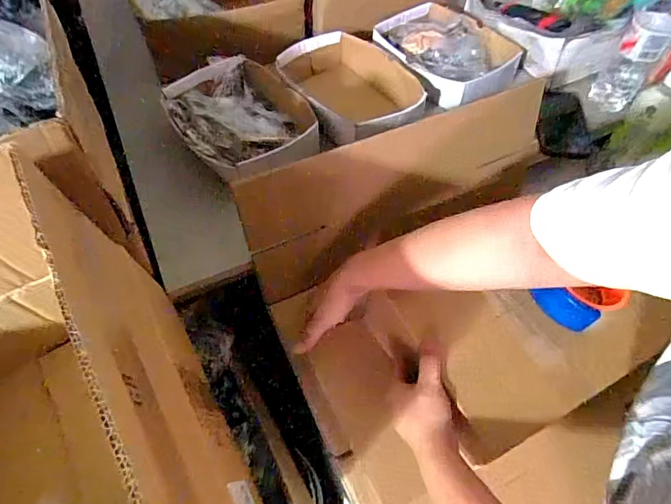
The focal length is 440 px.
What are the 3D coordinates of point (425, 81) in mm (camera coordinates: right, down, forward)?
(158, -303, 771)

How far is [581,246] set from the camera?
14.21 inches

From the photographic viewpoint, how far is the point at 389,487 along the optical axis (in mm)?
529

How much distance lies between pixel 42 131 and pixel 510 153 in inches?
24.36

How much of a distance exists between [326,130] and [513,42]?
423 mm

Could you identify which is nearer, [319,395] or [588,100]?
[319,395]

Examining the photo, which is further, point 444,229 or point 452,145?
point 452,145

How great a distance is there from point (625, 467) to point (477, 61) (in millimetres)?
698

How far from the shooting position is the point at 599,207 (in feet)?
1.14

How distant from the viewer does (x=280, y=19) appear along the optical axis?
2.912ft

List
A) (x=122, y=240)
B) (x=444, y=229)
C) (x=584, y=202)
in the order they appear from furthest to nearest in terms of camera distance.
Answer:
(x=122, y=240) → (x=444, y=229) → (x=584, y=202)

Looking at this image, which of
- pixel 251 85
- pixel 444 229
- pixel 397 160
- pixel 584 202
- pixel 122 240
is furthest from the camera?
pixel 251 85

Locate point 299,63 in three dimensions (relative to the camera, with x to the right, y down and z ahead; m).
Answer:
(-0.068, -0.350, 0.796)

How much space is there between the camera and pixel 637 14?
0.70 meters

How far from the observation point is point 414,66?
30.38 inches

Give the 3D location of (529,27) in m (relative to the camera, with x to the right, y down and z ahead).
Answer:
(0.354, -0.412, 0.801)

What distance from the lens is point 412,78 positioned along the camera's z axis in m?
0.77

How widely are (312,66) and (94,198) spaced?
49.3cm

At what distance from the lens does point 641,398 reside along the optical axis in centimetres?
33.4

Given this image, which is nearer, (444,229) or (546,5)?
(444,229)

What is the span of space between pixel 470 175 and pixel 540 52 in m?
0.31

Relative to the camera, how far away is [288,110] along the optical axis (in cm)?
71.9

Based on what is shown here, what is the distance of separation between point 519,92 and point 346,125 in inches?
10.28
